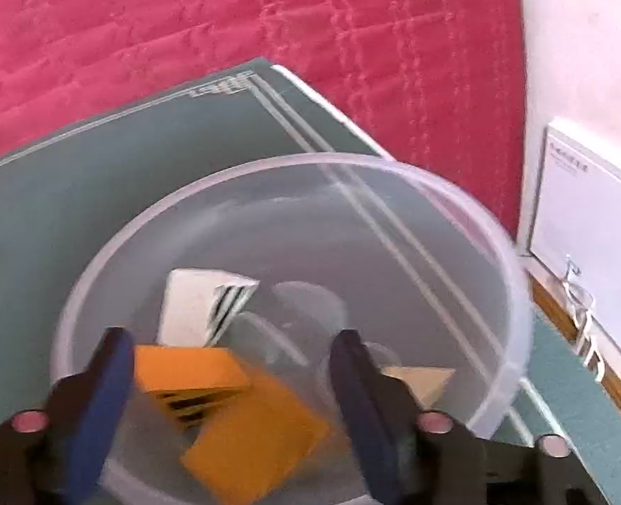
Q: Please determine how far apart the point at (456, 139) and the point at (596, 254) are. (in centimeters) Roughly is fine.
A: roughly 37 cm
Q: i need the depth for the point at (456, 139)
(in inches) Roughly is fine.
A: Roughly 29 in from the viewpoint.
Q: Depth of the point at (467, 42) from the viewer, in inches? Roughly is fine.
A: About 25 in from the camera.
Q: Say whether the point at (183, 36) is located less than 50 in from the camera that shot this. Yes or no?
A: Yes
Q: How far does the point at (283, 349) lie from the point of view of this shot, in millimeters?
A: It's 209 mm away.
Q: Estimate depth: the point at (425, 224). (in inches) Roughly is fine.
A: Around 10 in.
